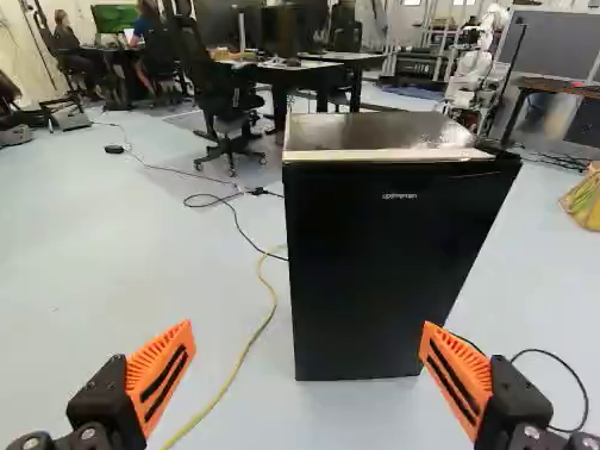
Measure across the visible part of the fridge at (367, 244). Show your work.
Physical size ≈ 44.9 cm
Edges: (287, 247), (485, 240)
Size in the image = √((485 - 287)² + (247 - 240)²) = 198 px
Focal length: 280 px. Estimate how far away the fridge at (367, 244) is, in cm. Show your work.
Distance from the camera = focal length · physical size / size in the image = 280 · 44.9 / 198 = 63.5 cm
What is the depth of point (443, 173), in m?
0.548
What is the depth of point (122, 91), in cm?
448.1
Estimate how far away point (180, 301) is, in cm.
131.1
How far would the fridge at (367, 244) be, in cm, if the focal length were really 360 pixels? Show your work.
Distance from the camera = focal length · physical size / size in the image = 360 · 44.9 / 198 = 81.6 cm
